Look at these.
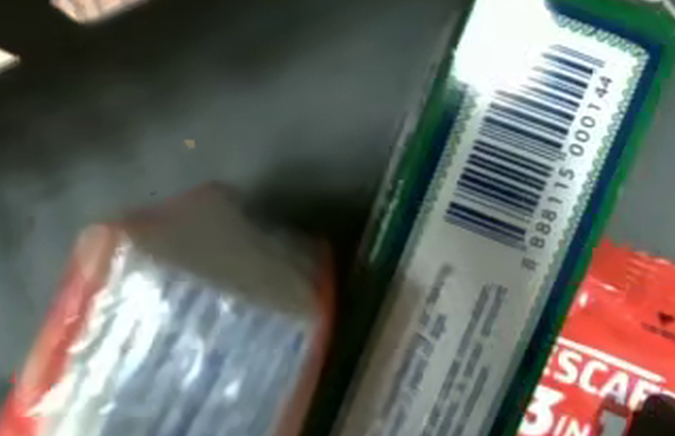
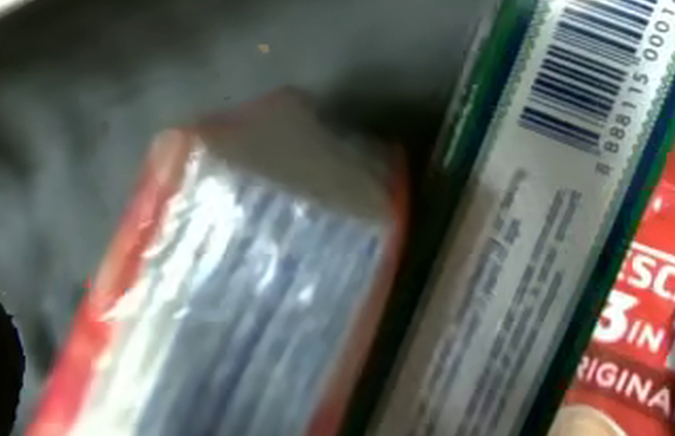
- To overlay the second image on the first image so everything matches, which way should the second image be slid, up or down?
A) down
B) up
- A) down
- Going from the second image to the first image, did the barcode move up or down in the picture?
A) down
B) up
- A) down
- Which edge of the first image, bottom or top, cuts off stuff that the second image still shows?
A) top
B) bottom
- B) bottom
